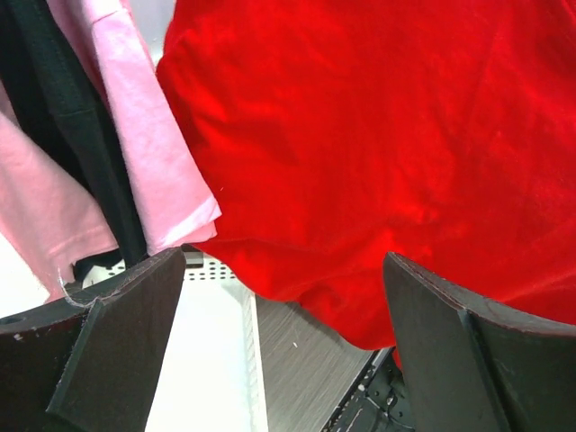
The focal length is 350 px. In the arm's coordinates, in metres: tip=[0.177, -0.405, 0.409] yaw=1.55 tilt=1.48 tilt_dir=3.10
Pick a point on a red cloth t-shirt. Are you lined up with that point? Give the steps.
Red cloth t-shirt: pixel (356, 130)
Where the gripper would land, going straight down: (233, 391)
Gap right in the picture ≈ 0.057 m
Gap up in the picture ≈ 0.122 m
Picture right, in the arm's axes = (cos(yaw), sin(yaw)) = (cos(1.55), sin(1.55)) = (0.021, 1.000)
Picture up, in the arm's axes = (-sin(yaw), cos(yaw)) = (-1.000, 0.021)
Move = gap right × picture right + gap up × picture up = 0.057 × (0.021, 1.000) + 0.122 × (-1.000, 0.021) = (-0.121, 0.060) m
New position = tip + move = (0.177, -0.405) + (-0.121, 0.060) = (0.056, -0.345) m
Distance to move = √((-0.121)² + 0.060²) = 0.135 m
Lined up (within 0.02 m)? 0.135 ≥ 0.02, so no
